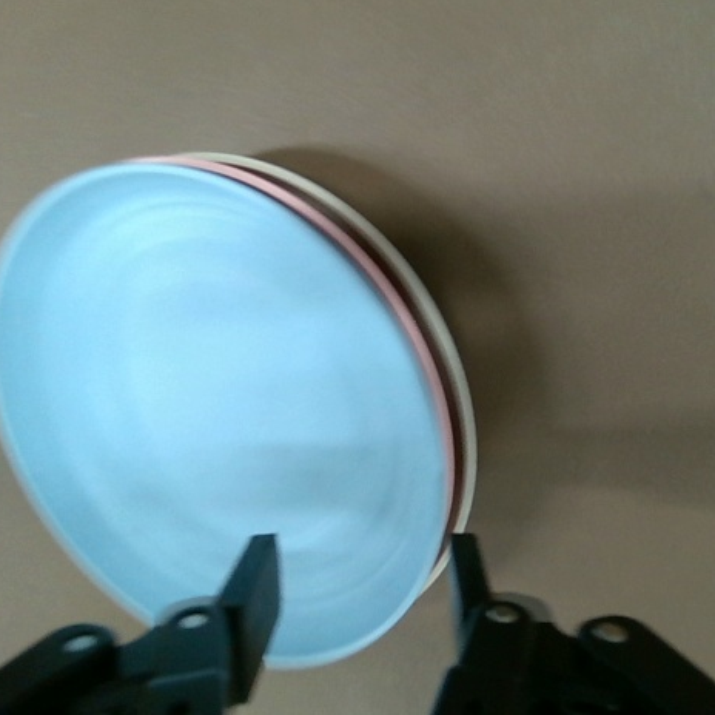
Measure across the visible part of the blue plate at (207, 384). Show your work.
Physical size ~ 19.6 cm
Edges: (38, 197), (390, 624)
Size in pixels = sqrt((390 - 38)**2 + (624 - 197)**2) = 553 px
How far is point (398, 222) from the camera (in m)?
0.207
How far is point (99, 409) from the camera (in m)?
0.263
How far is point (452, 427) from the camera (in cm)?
19.5
